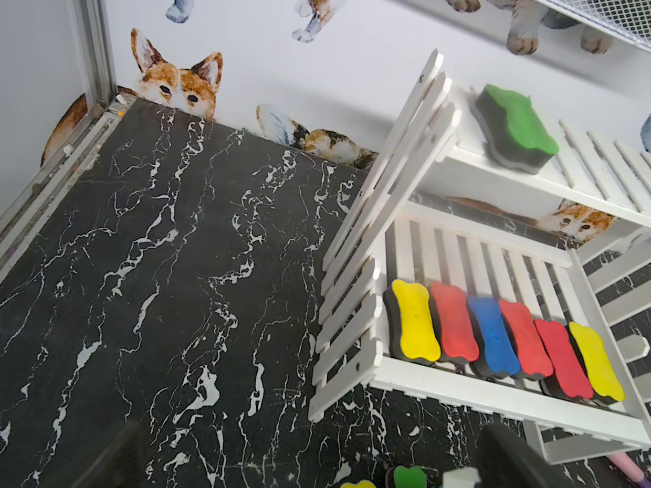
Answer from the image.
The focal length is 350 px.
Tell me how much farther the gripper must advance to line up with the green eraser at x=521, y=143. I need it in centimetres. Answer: 17cm
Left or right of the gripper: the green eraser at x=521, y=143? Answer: Right
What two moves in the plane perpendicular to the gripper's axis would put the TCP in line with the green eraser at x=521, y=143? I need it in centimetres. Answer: Right 13cm, up 4cm
